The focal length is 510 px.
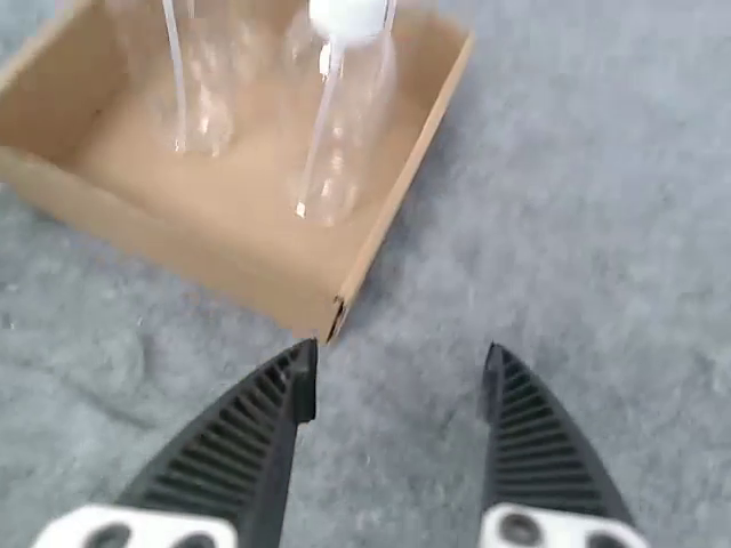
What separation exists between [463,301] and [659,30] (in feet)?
0.89

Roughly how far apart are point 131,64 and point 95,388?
0.562ft

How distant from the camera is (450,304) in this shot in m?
0.24

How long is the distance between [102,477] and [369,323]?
123 mm

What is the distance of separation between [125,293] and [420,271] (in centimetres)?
13.6

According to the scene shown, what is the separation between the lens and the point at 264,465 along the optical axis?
0.09 meters

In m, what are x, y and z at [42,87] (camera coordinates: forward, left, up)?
(0.230, 0.149, 0.084)

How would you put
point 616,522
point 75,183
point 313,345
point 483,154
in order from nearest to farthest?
point 616,522 < point 313,345 < point 75,183 < point 483,154

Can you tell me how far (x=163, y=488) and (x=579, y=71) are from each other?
342mm

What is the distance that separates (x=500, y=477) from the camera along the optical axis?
88mm

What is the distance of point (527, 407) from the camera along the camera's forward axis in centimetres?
10.6

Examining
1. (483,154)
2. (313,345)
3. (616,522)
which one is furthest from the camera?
(483,154)

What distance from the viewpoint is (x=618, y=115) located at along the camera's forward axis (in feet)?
1.04

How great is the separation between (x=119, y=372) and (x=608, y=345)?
221mm

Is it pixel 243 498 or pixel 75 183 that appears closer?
pixel 243 498

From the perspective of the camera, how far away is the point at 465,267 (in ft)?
0.83

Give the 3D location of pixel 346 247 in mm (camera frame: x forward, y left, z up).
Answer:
(257, 15, 14)

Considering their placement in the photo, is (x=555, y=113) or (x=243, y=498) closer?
(x=243, y=498)

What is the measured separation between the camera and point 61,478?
0.655ft

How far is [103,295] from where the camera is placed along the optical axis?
9.14 inches

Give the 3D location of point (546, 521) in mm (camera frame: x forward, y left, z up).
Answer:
(74, -24, -35)

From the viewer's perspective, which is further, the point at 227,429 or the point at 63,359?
the point at 63,359

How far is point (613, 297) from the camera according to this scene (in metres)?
0.26
